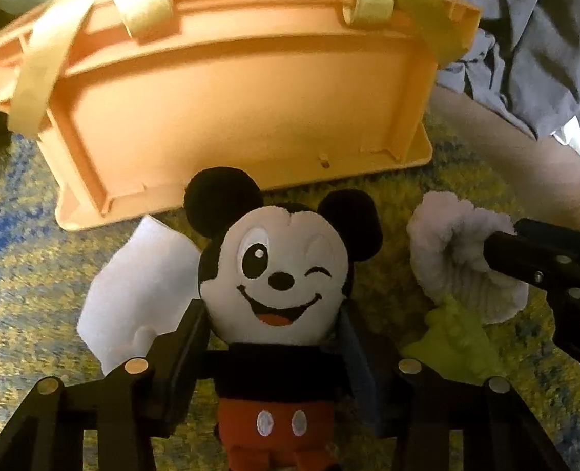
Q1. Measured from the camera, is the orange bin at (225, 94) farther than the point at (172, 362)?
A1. Yes

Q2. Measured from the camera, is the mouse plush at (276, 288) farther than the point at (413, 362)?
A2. Yes

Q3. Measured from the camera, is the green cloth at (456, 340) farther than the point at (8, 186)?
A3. No

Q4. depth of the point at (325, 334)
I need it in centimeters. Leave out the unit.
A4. 11.1

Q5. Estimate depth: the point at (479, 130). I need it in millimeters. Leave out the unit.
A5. 308

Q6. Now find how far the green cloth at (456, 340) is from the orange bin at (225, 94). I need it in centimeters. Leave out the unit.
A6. 16.5

